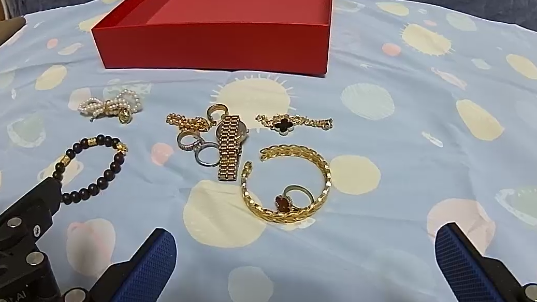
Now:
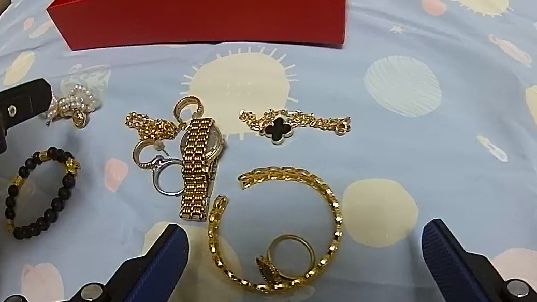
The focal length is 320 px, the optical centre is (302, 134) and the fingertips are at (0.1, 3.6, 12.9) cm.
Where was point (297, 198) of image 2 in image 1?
[300, 163]
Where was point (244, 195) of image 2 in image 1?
[263, 163]
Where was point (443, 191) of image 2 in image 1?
[398, 164]
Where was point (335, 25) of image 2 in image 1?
[320, 61]
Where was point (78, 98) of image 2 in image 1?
[126, 100]
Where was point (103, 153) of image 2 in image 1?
[149, 139]
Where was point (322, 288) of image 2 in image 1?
[320, 218]
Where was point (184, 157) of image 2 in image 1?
[219, 139]
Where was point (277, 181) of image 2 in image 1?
[285, 155]
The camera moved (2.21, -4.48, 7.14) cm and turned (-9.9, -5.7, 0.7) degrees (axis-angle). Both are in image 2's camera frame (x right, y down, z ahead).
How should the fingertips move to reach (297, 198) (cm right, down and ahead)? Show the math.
Same point in image 1: (300, 163)
Lens distortion: small
Without the rotation = (300, 163) rotated by (9.9, 5.7, -0.7) degrees = (332, 107)
Parallax in y = 107 - 198 = -91 px
Pixels from centre = 107 - 134 = -27 px
Depth = (focal length * move down - pixels from centre * move ahead) / parallax = (320 * (-4.48) - (-27) * 7.14) / (-91) = (-1433.6 - (-192.78)) / (-91) = -1240.82 / (-91) = 13.6 cm
Right of the camera = (x - centre x) * depth / focal length = (297 - 302) * 13.6 / 320 = -0.2 cm
Down from the camera = (y - centre y) * depth / focal length = (198 - 134) * 13.6 / 320 = 2.7 cm
Offset = (right, down, depth) - fingertips = (-0.2, 2.7, 13.6) - (0.1, 3.6, 12.9) = (-0.3, -0.9, 0.7) cm
Between the fingers? maybe
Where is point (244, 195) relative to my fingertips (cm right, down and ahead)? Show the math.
Same point in image 1: (263, 163)
Lens distortion: small
Without the rotation = (263, 163) rotated by (9.9, 5.7, -0.7) degrees = (295, 108)
Parallax in y = 108 - 195 = -87 px
Pixels from centre = 108 - 134 = -26 px
Depth = (focal length * move down - pixels from centre * move ahead) / parallax = (320 * (-4.48) - (-26) * 7.14) / (-87) = (-1433.6 - (-185.64)) / (-87) = -1247.96 / (-87) = 14.3 cm
Right of the camera = (x - centre x) * depth / focal length = (244 - 302) * 14.3 / 320 = -2.6 cm
Down from the camera = (y - centre y) * depth / focal length = (195 - 134) * 14.3 / 320 = 2.7 cm
Offset = (right, down, depth) - fingertips = (-2.6, 2.7, 14.3) - (0.1, 3.6, 12.9) = (-2.7, -0.9, 1.4) cm
Between the fingers? no
